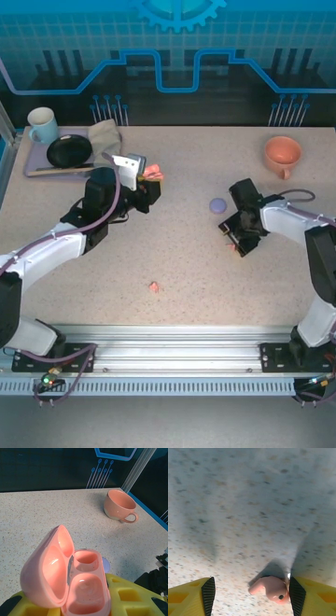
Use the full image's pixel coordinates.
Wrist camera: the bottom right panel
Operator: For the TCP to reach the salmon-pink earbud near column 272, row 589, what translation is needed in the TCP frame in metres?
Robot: right by 0.014 m, down by 0.003 m, back by 0.001 m
